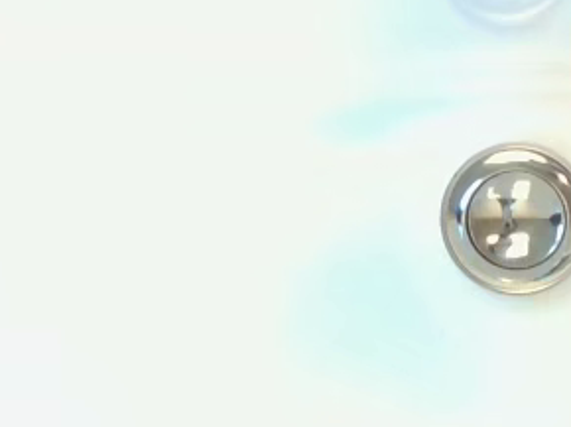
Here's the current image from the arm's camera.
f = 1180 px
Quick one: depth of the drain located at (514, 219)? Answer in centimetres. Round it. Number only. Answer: 30
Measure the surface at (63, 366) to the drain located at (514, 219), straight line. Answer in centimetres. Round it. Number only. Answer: 12
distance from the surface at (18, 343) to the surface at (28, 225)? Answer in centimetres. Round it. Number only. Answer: 3
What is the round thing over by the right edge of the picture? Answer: a shiny metal drain plug
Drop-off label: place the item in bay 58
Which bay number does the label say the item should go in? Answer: bay 58
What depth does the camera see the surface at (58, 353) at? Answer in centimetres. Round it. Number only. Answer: 31
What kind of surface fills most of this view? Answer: a smooth white basin, like a sink
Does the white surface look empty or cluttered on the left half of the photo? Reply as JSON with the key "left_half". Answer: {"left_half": "empty"}
